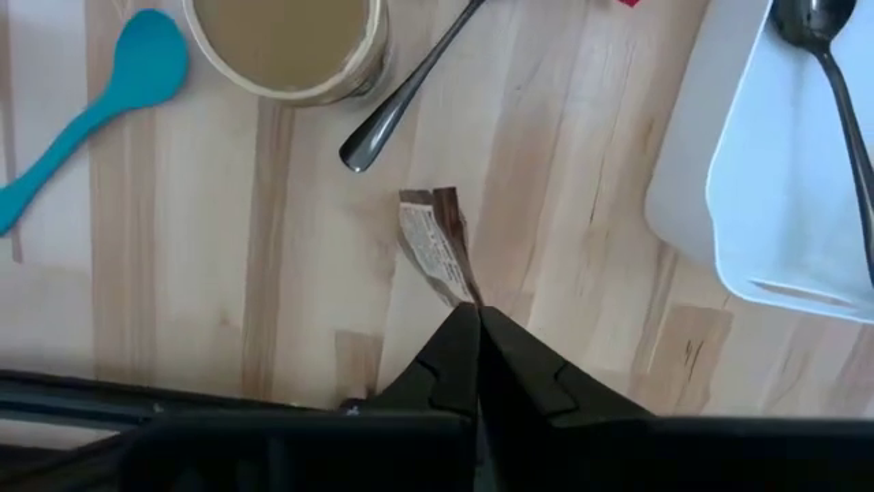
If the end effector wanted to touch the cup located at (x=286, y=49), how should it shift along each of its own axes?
56 millimetres to the left / 65 millimetres up / 50 millimetres forward
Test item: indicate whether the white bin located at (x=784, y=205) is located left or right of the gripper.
Right
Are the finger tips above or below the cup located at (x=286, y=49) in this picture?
Below
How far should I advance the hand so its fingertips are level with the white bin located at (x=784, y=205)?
159 millimetres
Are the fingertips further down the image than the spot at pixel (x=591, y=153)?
Yes
